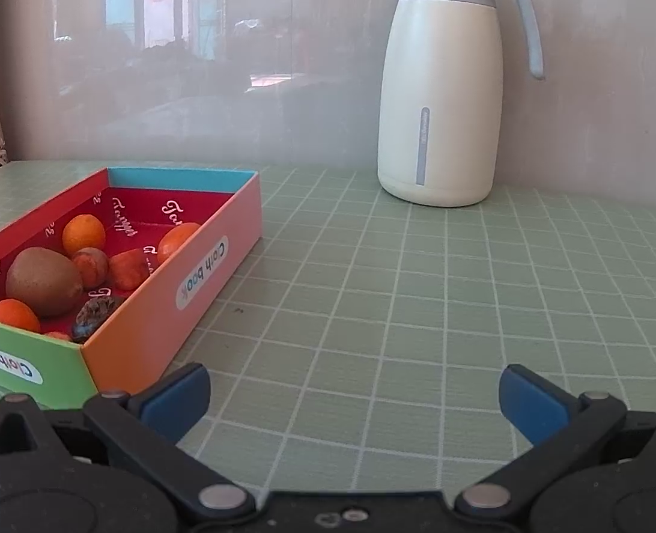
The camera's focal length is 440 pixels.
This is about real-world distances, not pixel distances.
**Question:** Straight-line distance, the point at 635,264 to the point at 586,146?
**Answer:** 0.21 metres

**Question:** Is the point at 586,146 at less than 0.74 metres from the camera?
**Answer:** yes

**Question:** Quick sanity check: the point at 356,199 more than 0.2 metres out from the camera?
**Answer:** yes

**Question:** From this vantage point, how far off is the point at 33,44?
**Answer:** 0.61 metres

